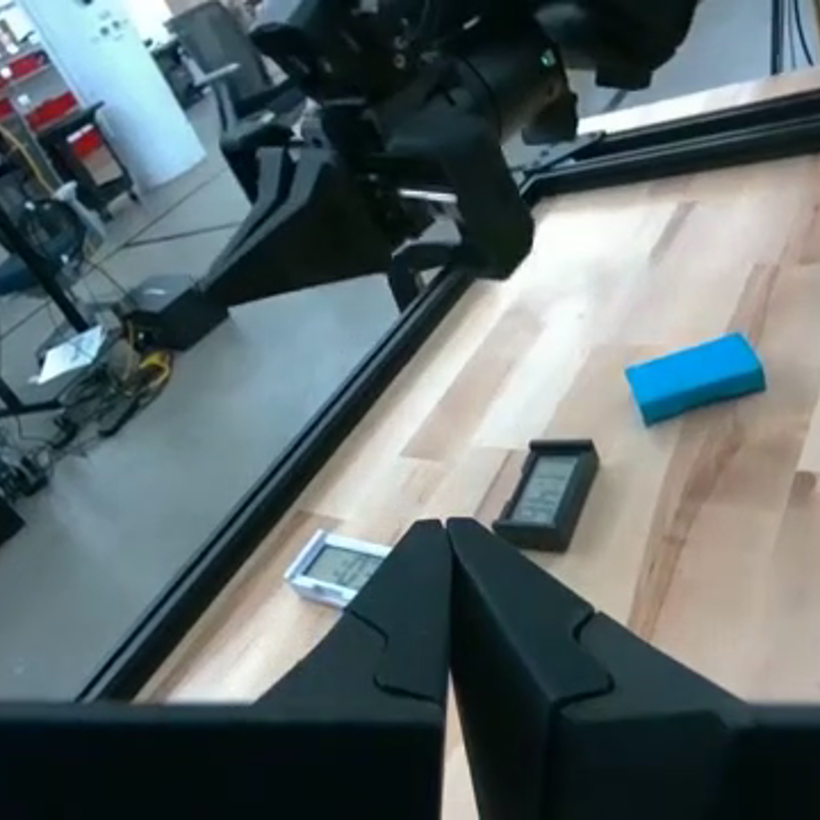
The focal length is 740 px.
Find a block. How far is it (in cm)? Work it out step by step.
Position in the image: (693, 379)
Endpoints: (632, 397), (760, 357)
Size in the image = √((760 - 632)² + (397 - 357)²) = 134 px
Real size ≈ 6.4 cm
Depth = focal length × real size / size in the image = 740 × 6.4 / 134 = 35.3 cm
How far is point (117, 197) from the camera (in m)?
5.23
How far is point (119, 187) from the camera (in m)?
5.14
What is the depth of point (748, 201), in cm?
51.4
